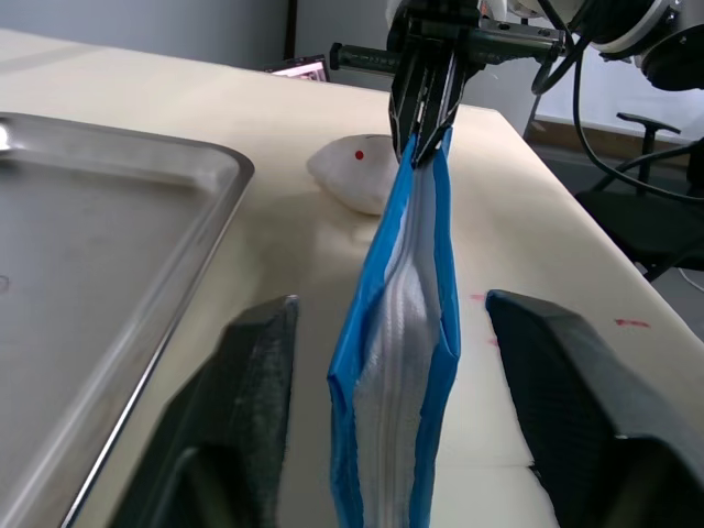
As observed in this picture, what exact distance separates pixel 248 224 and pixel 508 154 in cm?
31.7

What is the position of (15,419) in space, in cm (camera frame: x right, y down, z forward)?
(-11.2, 5.2, 14.2)

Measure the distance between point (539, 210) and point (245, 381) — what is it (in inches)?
13.18

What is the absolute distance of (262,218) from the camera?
27.5 centimetres

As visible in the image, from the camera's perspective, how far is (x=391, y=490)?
0.09 meters

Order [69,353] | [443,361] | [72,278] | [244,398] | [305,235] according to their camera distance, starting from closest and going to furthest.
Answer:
[244,398] → [443,361] → [69,353] → [72,278] → [305,235]

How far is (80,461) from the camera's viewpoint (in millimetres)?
131

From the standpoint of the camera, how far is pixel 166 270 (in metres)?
0.21

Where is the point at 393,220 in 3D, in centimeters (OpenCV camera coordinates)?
(1.3, -1.4, 14.5)

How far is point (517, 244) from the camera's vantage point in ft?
0.97

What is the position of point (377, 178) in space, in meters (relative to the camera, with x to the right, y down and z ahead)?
(0.016, -0.055, 0.279)

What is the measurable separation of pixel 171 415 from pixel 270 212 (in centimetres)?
22.7

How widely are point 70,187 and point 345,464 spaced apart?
0.28m

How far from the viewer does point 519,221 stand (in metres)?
0.33

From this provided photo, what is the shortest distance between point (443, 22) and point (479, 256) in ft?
0.45

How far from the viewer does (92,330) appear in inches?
6.98

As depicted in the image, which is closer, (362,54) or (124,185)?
(362,54)

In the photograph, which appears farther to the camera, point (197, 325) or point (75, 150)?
point (75, 150)

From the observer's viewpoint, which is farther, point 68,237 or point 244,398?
point 68,237

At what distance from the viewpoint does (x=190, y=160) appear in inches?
11.91

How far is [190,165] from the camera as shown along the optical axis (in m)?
0.30

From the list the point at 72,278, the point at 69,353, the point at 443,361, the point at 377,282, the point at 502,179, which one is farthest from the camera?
the point at 502,179

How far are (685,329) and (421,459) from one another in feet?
0.71
